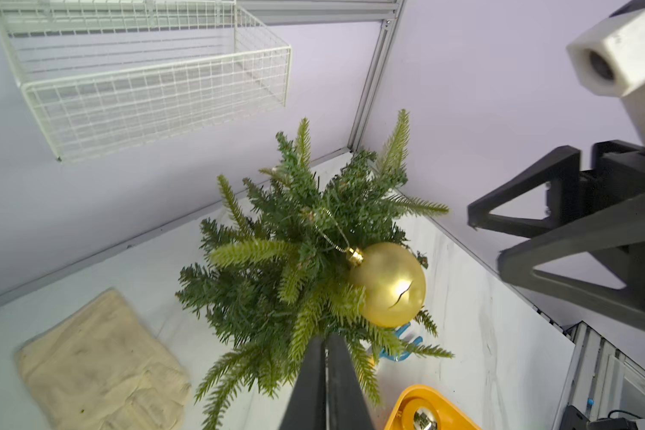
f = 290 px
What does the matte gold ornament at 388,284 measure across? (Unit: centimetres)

4.6cm

